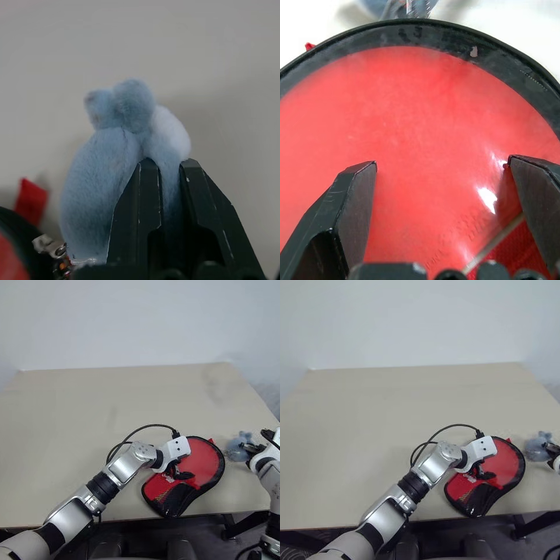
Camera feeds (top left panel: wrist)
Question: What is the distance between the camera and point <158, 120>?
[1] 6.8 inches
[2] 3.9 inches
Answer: [2]

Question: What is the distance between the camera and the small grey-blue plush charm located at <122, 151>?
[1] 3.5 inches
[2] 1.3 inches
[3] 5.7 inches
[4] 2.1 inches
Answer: [1]

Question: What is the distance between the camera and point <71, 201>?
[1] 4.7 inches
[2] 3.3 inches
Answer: [2]

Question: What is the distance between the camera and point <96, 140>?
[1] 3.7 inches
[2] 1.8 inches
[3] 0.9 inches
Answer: [1]

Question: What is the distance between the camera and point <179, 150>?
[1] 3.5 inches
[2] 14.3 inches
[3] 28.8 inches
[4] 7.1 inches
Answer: [1]

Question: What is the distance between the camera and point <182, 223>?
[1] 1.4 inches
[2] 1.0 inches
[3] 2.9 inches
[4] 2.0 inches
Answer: [3]

